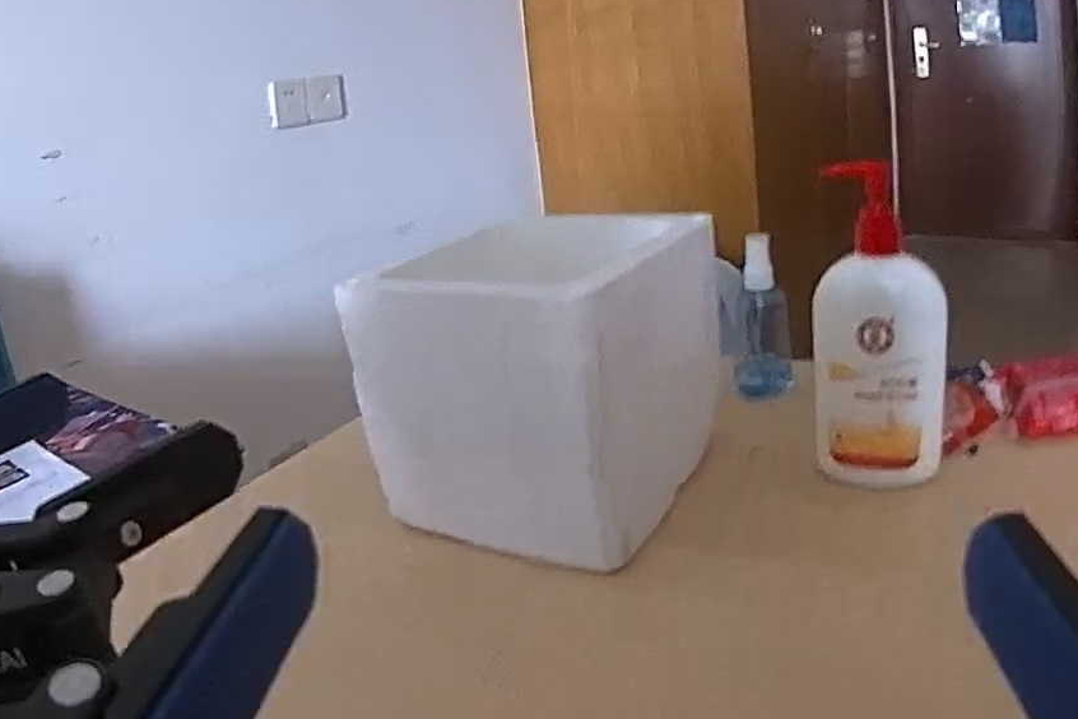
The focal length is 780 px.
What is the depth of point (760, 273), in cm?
58.7
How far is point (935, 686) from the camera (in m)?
0.291
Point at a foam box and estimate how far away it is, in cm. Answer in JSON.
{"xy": [534, 370], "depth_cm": 37.6}
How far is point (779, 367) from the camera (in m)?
0.603
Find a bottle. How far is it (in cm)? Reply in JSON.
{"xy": [881, 306], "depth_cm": 42.3}
